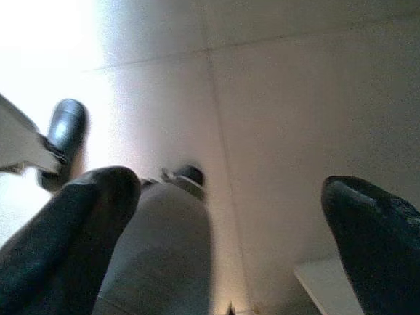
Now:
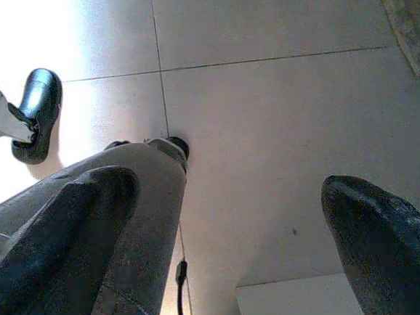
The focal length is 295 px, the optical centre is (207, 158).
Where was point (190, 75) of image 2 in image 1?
[237, 52]
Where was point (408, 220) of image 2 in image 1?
on the gripper
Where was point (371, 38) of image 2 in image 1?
[418, 1]
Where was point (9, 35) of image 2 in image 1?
[61, 24]
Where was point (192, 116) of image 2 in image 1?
[241, 92]
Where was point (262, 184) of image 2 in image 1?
[314, 157]
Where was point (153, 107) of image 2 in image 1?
[202, 86]
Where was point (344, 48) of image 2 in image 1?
[390, 14]
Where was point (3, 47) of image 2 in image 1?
[55, 36]
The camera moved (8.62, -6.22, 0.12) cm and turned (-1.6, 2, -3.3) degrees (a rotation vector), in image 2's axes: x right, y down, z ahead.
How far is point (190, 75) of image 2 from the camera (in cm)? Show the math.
Same point in image 1: (237, 52)
Lens distortion: small
With the camera's turn undone = (237, 52) rotated by (1.6, -2, 3.3) degrees = (233, 45)
Disparity in x = 233 - 190 = 43 px
Pixels from centre = 233 - 207 = 26 px
Depth = (focal length * move right - pixels from centre * move ahead) / disparity = (295 * 8.62 - 26 * 0.12) / 43 = (2542.9 - 3.12) / 43 = 2539.78 / 43 = 59.1 cm
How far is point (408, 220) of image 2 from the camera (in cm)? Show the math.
Same point in image 1: it moves with the camera, so can't triangulate
Estimated depth ≈ 6.6 cm
